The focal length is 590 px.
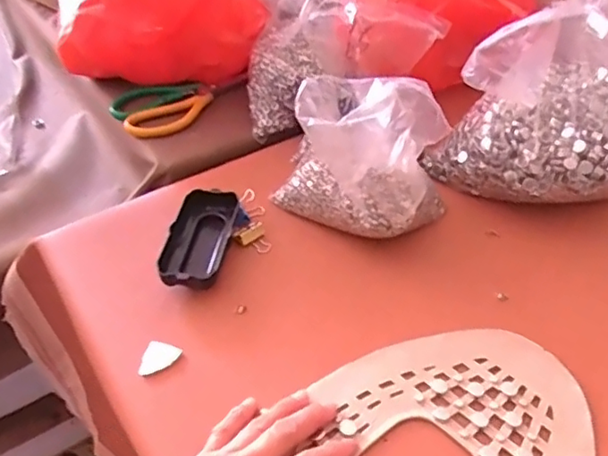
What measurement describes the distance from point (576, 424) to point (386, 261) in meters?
0.199

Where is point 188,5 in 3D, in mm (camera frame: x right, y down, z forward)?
(-130, -250, 665)

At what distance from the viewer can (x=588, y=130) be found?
0.515 m

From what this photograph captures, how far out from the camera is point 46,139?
2.795ft

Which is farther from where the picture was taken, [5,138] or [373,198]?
[5,138]

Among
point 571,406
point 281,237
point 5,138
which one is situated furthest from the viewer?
point 5,138

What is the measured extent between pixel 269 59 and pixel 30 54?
546 mm

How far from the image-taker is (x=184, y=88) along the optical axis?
0.743 meters

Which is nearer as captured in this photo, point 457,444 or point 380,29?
point 457,444

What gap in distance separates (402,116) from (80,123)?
0.540 metres

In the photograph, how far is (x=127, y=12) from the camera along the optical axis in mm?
671

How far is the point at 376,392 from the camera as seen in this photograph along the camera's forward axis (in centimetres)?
42.2

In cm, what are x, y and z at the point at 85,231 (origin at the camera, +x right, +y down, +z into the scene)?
(-20.8, 0.3, 56.3)

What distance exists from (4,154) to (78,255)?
0.310 m

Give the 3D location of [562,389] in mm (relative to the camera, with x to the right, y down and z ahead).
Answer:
(183, 114, 418)

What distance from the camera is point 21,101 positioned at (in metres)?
0.924

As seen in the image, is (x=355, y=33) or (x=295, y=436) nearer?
(x=295, y=436)

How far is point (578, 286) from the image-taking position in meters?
0.497

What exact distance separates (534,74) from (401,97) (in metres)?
0.155

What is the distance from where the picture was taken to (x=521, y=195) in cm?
53.4

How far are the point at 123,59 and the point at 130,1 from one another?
0.123 meters

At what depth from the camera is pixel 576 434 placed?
39.6 cm

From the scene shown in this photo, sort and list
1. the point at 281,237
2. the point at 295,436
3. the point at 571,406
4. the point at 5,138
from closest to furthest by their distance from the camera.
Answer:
the point at 295,436
the point at 571,406
the point at 281,237
the point at 5,138
